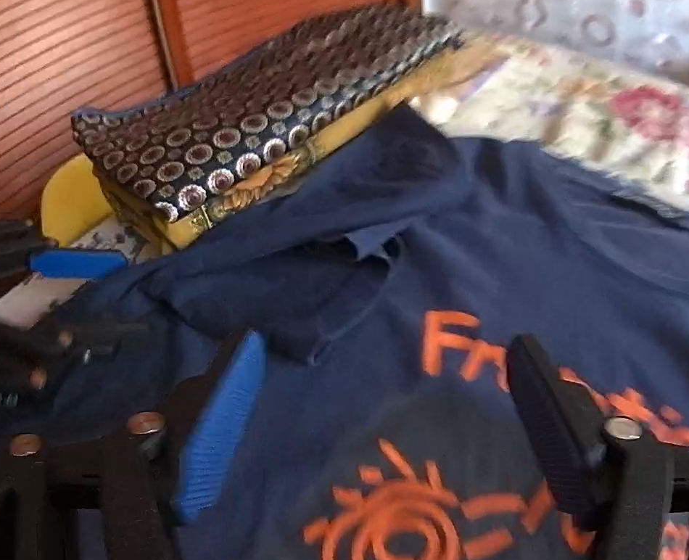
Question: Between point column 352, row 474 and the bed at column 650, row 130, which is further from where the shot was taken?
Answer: The bed at column 650, row 130

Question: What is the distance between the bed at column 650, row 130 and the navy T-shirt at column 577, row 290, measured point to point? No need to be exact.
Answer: Around 855 mm

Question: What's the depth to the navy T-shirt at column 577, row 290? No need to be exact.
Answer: Around 211 mm

